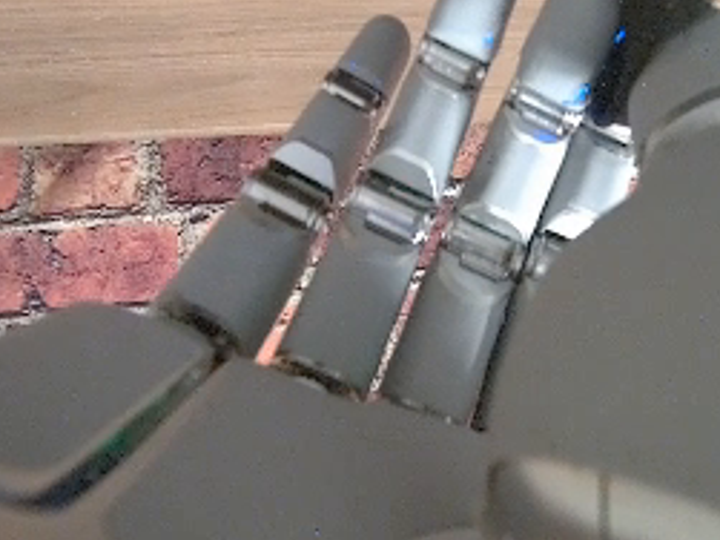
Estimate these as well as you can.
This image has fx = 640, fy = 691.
Let me know the depth of point (328,61). Use centimeters.
41.5

Give me the depth of point (32,285). Use centimeters.
55.2

How distant is point (1,7) from point (222,165) in centimeters?
19.5

For this image, determine the depth of point (162,211). Use centimeters.
54.5

Using depth, how far is point (162,211) from point (113,176) in centimeters?
4.7

Estimate the camera's range to point (1,7). Use centimeters.
37.0

